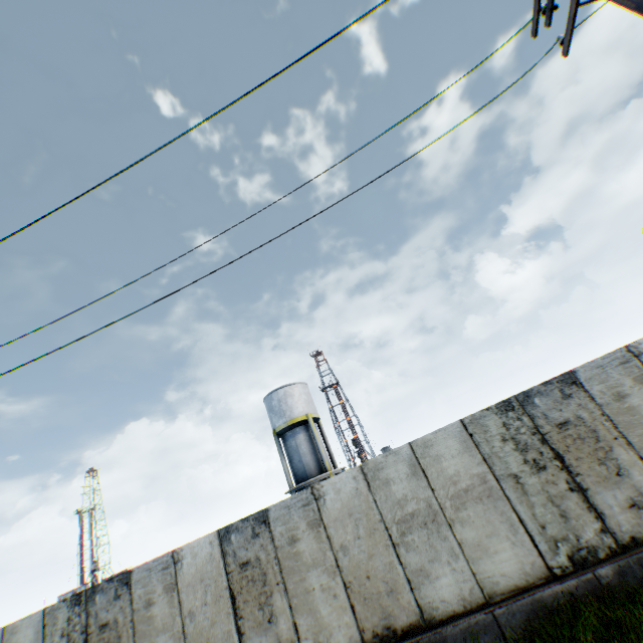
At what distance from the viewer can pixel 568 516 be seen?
19.4 ft

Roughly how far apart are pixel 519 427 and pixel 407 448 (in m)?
2.33

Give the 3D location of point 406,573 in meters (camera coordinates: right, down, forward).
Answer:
(1.65, 4.88, 6.24)

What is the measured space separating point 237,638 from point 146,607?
2.36 m

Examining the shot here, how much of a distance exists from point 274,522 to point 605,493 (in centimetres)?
653

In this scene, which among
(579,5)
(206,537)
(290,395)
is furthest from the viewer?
(290,395)

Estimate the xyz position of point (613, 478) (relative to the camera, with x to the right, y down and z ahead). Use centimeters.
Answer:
(539, 291, 594)

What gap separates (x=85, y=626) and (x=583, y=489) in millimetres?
11182

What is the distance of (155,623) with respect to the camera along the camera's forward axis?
23.3 ft

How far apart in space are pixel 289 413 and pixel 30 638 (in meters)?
18.9

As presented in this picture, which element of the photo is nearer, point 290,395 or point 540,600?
point 540,600

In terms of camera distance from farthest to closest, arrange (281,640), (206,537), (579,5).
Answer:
(206,537) > (281,640) > (579,5)

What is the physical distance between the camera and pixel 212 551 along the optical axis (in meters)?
7.35

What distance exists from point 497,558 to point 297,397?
21669 millimetres

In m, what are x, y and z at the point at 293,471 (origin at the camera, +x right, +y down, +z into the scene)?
(-2.16, 11.72, 25.09)

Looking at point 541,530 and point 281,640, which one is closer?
point 541,530

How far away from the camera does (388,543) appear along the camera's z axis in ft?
21.3

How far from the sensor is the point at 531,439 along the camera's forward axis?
6.51 meters

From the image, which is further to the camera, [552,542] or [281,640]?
[281,640]

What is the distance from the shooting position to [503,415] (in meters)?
6.80

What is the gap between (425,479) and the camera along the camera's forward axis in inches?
266

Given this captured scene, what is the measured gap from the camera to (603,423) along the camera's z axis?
629cm

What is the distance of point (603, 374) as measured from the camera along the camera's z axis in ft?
21.7
